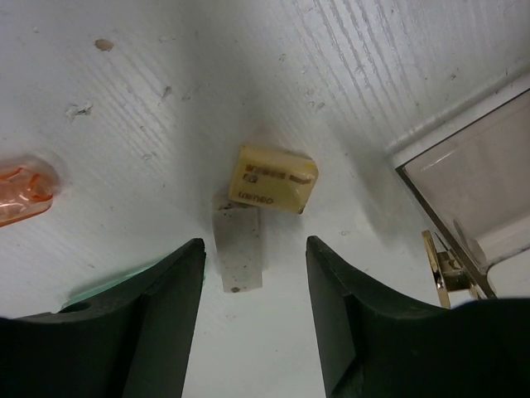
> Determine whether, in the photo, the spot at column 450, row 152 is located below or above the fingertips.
Above
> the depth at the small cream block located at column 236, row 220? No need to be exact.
About 6 in
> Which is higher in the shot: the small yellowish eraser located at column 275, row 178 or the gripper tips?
The small yellowish eraser located at column 275, row 178
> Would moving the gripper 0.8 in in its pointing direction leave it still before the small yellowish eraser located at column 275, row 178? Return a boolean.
False
